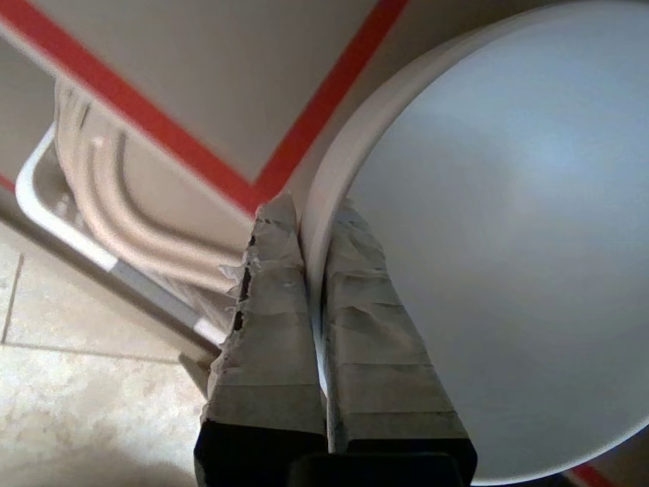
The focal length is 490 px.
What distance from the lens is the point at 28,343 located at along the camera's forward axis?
563 mm

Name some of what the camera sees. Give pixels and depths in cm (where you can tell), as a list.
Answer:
- dish (536,230)
- red-edged shelf (207,93): 14.6 cm

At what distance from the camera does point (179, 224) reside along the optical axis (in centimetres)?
24.5

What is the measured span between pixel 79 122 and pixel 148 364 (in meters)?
0.488

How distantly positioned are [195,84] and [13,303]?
544mm

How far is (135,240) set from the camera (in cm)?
23.9

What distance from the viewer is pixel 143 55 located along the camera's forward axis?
0.445 feet

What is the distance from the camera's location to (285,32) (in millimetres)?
153

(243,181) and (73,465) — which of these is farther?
(73,465)

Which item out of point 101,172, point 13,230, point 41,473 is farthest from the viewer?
point 41,473

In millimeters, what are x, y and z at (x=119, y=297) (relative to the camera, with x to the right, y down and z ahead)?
(-225, 60, 510)

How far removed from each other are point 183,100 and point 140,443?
2.073ft

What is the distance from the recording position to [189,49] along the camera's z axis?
0.141 meters

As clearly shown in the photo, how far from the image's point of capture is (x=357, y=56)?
164 millimetres

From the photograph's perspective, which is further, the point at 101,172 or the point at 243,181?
the point at 101,172

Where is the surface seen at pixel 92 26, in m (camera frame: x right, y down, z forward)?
(-0.064, -0.060, 0.128)

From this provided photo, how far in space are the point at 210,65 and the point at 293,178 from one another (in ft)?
0.145

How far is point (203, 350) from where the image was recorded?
0.557 metres
